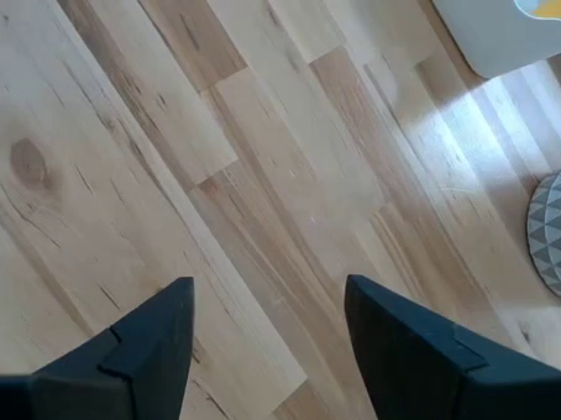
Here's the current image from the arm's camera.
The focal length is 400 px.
Please give the horizontal and the vertical move that line up the jaws with the smooth white plastic bin seen at x=504, y=37. Answer in a sentence.
Answer:
To center the smooth white plastic bin seen at x=504, y=37 on the tool axis, the gripper moves 0.202 m to the right and 0.083 m up.
What distance is the smooth white plastic bin seen at x=504, y=37 from the camera at? Answer in a sentence.
Answer:
Seen from the camera, the smooth white plastic bin seen at x=504, y=37 lies at a depth of 0.317 m.
